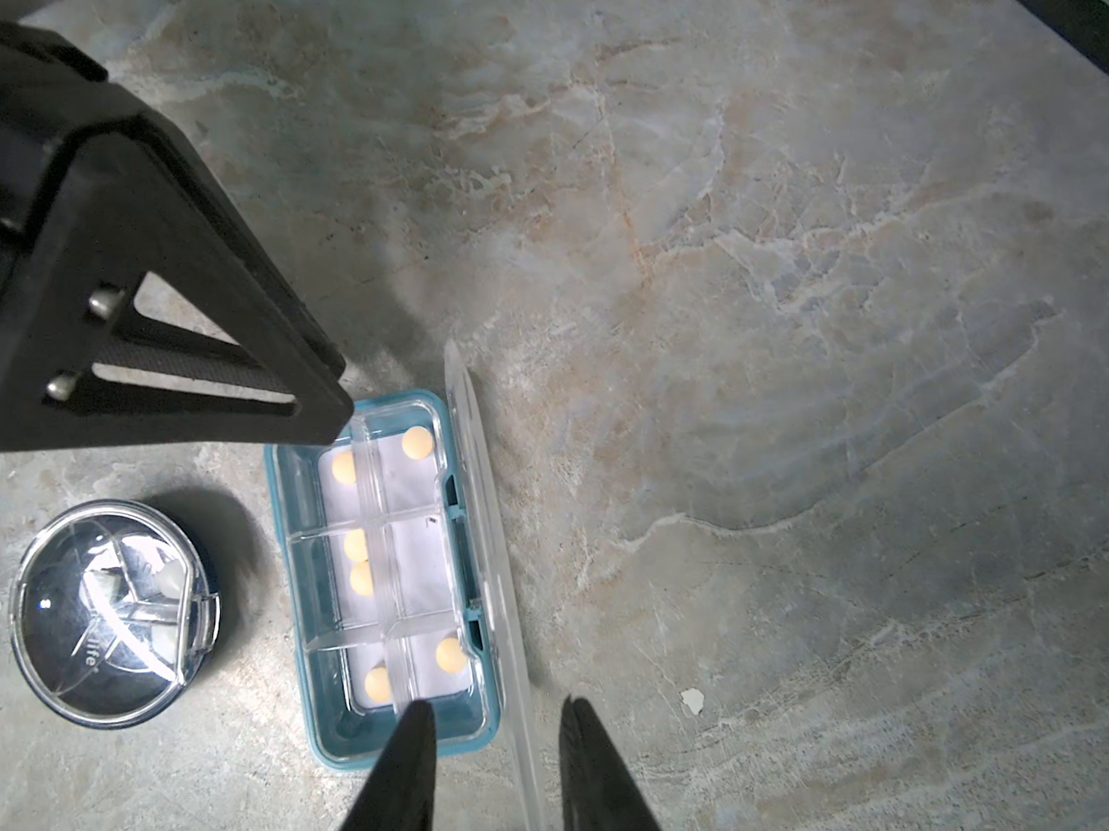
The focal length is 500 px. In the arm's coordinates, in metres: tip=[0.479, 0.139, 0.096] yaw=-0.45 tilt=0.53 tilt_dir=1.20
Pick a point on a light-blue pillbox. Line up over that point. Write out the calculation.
Light-blue pillbox: pixel (394, 579)
Spot straight below the gripper: (497, 609)
Offset right in the image ≈ -0.039 m
Offset up in the image ≈ 0.008 m
Image right, in the arm's axes = (cos(yaw), sin(yaw)) = (cos(-0.45), sin(-0.45)) = (0.900, -0.435)
Image up, in the arm's axes = (-sin(yaw), cos(yaw)) = (0.435, 0.900)
Move = offset right × image right + offset up × image up = -0.039 × (0.900, -0.435) + 0.008 × (0.435, 0.900) = (-0.032, 0.024) m
New position = tip + move = (0.479, 0.139) + (-0.032, 0.024) = (0.447, 0.163) m
Length of the move = √((-0.032)² + 0.024²) = 0.040 m
Lined up before the move (within 0.02 m)? 0.040 ≥ 0.02, so no
